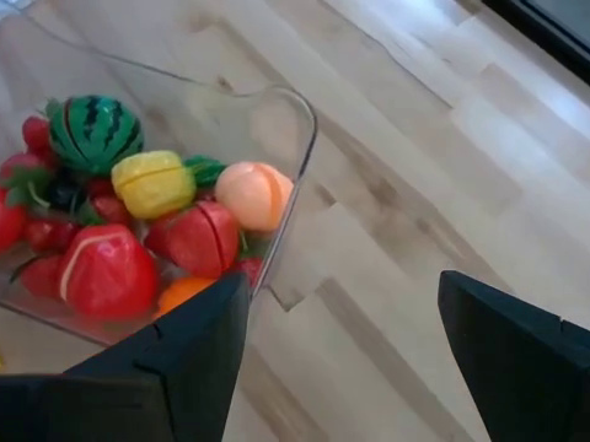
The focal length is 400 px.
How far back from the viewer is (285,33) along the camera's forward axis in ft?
1.29

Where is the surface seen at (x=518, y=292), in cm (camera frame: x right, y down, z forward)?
(17.1, 5.5, 29.7)

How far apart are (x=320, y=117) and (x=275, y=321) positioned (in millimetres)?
181

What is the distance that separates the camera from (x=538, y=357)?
0.224ft

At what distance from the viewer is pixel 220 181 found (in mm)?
291

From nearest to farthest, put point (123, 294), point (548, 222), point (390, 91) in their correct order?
point (123, 294), point (548, 222), point (390, 91)

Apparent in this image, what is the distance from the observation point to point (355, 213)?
32.3 cm

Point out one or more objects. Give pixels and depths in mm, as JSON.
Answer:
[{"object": "striped melon", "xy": [96, 129], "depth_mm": 283}]

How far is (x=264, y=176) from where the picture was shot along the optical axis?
0.935ft

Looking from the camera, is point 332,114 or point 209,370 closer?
point 209,370

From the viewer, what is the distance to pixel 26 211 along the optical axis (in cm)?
29.5

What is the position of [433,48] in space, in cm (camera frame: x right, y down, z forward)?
(13.7, -17.1, 38.7)

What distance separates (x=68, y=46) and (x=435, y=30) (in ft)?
1.18

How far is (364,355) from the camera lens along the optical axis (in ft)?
0.92

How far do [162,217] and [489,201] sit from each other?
259 millimetres

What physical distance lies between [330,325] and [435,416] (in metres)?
0.09

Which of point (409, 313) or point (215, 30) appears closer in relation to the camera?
point (409, 313)

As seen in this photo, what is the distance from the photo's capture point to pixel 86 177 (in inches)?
12.02
